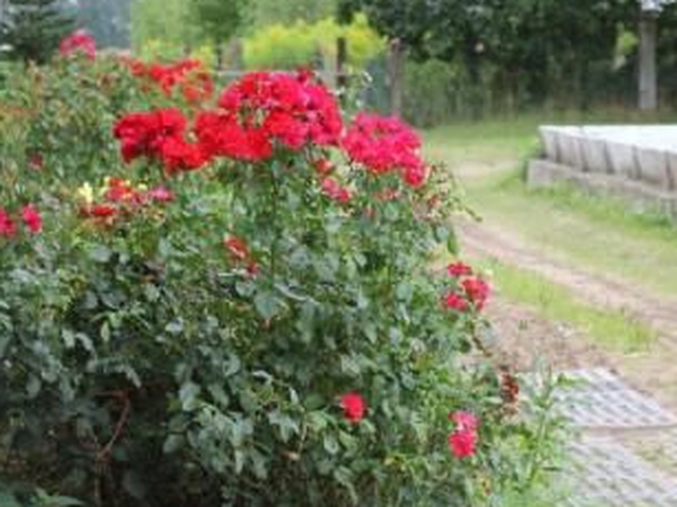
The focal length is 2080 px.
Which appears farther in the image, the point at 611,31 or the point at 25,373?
the point at 611,31

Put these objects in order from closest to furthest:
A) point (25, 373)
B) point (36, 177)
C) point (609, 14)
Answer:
point (25, 373), point (36, 177), point (609, 14)

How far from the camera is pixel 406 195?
5.63 metres

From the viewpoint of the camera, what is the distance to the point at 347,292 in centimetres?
515

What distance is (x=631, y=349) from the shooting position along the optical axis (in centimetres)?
1145

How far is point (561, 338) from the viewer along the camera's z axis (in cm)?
1153

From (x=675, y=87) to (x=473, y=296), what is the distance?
28.2 m

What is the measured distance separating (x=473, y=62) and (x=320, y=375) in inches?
1122

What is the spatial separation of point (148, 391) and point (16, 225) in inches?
33.3

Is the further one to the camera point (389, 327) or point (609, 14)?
point (609, 14)

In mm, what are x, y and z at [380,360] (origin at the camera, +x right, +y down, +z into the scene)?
(105, 267, 5219)

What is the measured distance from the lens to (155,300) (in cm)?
516

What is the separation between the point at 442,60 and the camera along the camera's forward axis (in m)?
33.6

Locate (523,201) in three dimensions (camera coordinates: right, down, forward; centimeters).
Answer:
(179, -50, 2018)

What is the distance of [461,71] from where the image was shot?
33966 millimetres

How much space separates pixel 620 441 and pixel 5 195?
280cm

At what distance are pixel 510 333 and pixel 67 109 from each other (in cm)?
325

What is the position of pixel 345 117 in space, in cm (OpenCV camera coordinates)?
(2, -39, 598)

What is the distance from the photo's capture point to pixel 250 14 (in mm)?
56157

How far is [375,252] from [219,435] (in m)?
0.80

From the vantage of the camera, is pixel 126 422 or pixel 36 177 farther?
pixel 36 177

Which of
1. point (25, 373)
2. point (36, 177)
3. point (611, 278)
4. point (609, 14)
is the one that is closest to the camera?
point (25, 373)

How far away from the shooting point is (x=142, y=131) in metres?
5.49
